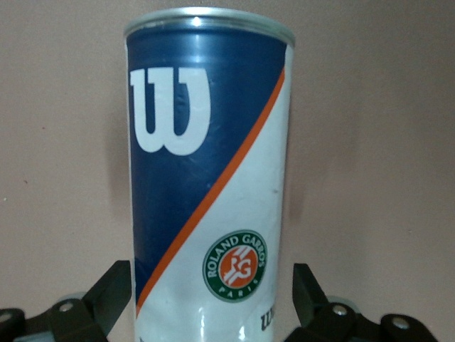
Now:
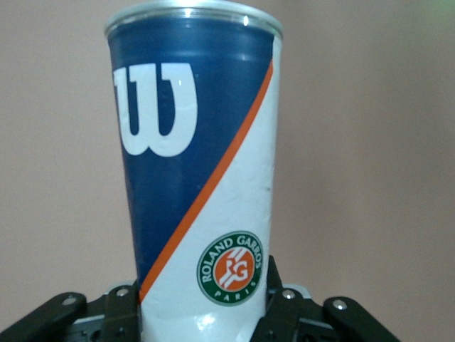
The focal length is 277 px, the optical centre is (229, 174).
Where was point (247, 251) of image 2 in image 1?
moved
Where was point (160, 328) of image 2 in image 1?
moved
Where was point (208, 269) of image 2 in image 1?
moved
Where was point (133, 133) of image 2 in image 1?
moved
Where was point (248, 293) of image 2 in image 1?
moved
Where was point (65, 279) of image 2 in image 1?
out of view
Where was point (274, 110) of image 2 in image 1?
moved
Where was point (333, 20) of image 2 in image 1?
out of view
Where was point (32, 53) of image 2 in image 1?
out of view
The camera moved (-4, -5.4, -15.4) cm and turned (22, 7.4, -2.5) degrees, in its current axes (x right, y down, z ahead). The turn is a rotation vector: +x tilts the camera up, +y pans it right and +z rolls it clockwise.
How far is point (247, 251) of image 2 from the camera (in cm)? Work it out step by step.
Same point in image 1: it moved, so can't triangulate
Depth by eye ≈ 10.7 cm
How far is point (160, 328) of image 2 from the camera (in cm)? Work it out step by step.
Same point in image 1: it moved, so can't triangulate
Depth by eye ≈ 10.8 cm
